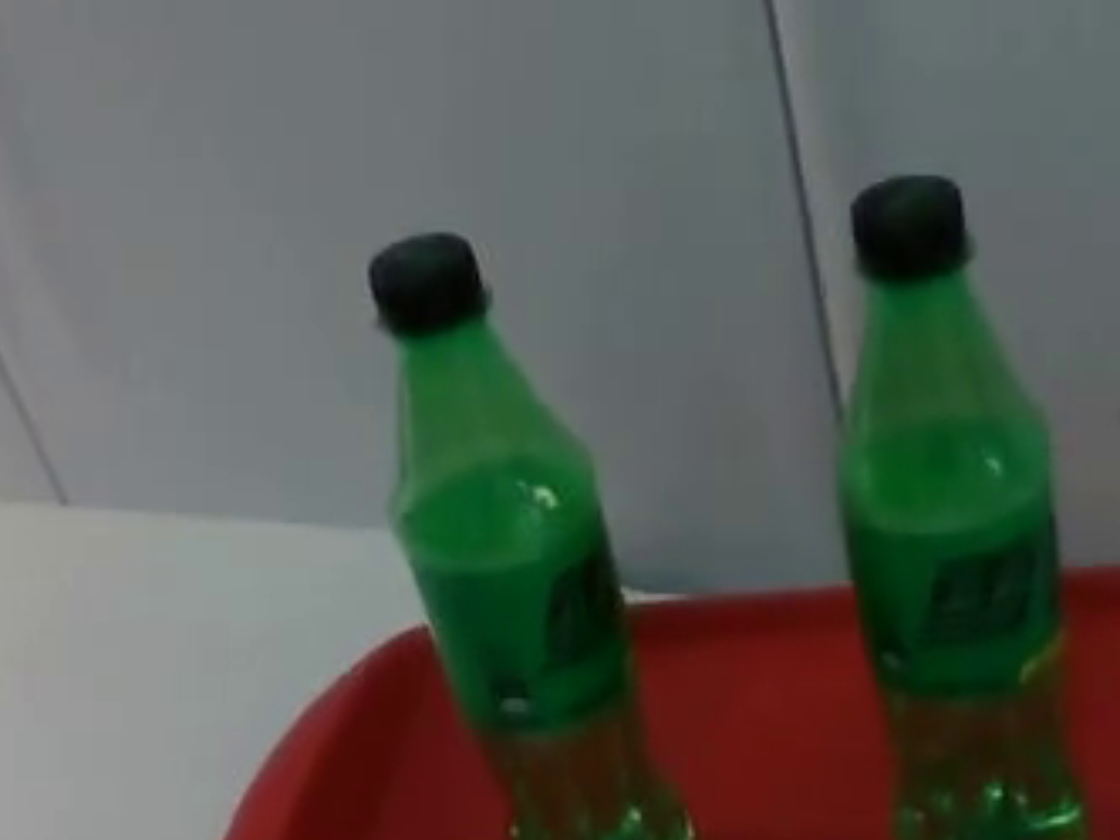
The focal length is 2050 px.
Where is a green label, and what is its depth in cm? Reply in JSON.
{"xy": [959, 605], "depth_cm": 57.1}
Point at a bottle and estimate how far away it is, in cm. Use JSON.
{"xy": [494, 517], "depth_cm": 57.8}
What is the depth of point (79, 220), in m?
0.852
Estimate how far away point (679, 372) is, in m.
0.795
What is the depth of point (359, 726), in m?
0.766
